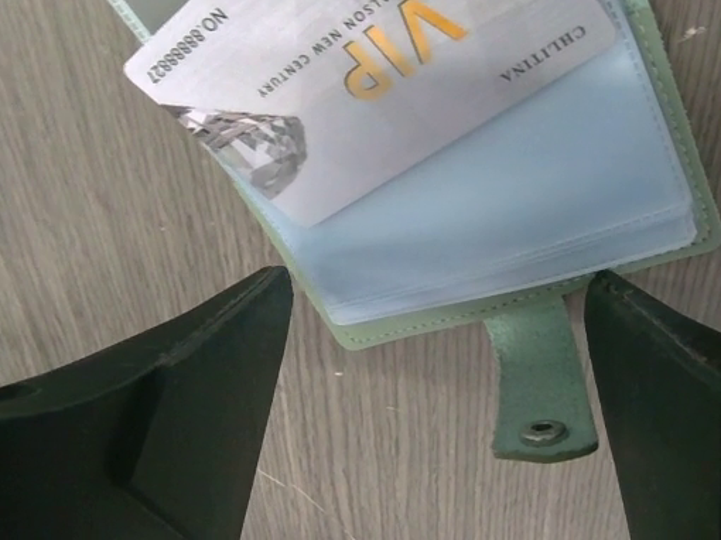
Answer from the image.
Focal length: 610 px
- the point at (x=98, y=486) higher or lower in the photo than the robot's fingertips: lower
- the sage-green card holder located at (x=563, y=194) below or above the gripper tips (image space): above
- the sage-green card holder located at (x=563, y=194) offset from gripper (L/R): right: 27 mm
